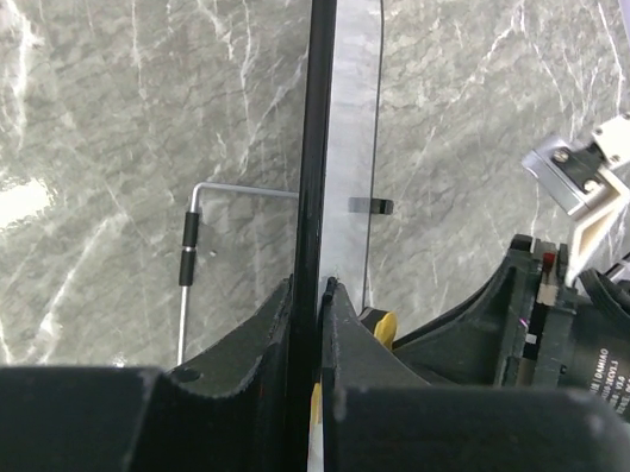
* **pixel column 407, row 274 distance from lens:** 445 mm
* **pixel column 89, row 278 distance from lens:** 330 mm
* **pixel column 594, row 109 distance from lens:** 556 mm
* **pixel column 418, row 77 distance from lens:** 441 mm
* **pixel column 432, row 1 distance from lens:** 445 mm
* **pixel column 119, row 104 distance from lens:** 333 mm
